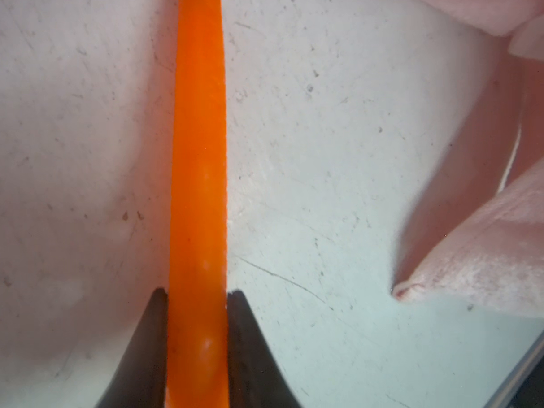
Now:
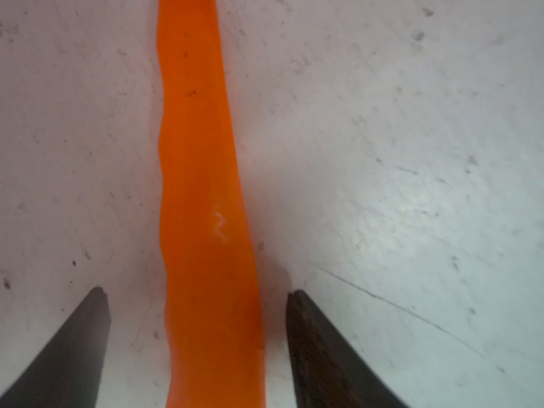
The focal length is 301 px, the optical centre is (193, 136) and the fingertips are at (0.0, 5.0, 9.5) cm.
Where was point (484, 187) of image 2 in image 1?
[332, 191]
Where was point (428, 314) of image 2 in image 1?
[300, 281]
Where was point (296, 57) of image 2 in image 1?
[239, 89]
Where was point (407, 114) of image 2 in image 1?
[300, 141]
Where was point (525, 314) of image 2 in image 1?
[344, 270]
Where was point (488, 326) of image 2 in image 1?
[328, 282]
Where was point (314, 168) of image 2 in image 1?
[243, 178]
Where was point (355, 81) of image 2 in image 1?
[274, 114]
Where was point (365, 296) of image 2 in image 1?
[267, 275]
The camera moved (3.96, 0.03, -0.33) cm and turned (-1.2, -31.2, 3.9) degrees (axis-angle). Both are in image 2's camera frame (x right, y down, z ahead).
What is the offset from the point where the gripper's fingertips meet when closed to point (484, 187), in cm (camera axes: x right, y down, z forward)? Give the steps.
In image 1: (332, 191)
Lens distortion: small
Corrected for the turn = (332, 191) rotated by (1.2, 31.2, -3.9) degrees = (644, 193)
Parallax in x = 644 − 484 = 160 px
Pixels from centre = 644 − 193 = 451 px
Depth = (focal length × move right − pixels from centre × move ahead) / parallax = (301 × 3.96 − 451 × (-0.33)) / 160 = (1191.96 − (-148.83)) / 160 = 1340.79 / 160 = 8.4 cm
Right of the camera = (x − centre x) × depth / focal length = (484 − 193) × 8.4 / 301 = 8.1 cm
Down from the camera = (y − centre y) × depth / focal length = (187 − 136) × 8.4 / 301 = 1.4 cm
From the fingertips = (right, down, depth) − fingertips = (8.1, 1.4, 8.4) − (0.0, 5.0, 9.5) = (8.1, -3.6, -1.1) cm
Between the fingers? no
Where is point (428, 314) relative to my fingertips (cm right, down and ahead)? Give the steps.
In image 1: (300, 281)
Lens distortion: small
Corrected for the turn = (300, 281) rotated by (1.2, 31.2, -3.9) degrees = (576, 325)
Parallax in x = 576 − 428 = 148 px
Pixels from centre = 576 − 193 = 383 px
Depth = (focal length × move right − pixels from centre × move ahead) / parallax = (301 × 3.96 − 383 × (-0.33)) / 148 = (1191.96 − (-126.39)) / 148 = 1318.35 / 148 = 8.9 cm
Right of the camera ≈ 7.0 cm
Down from the camera ≈ 5.0 cm
From the fingertips = (right, down, depth) − fingertips = (7.0, 5.0, 8.9) − (0.0, 5.0, 9.5) = (7.0, 0.0, -0.6) cm
Between the fingers? no
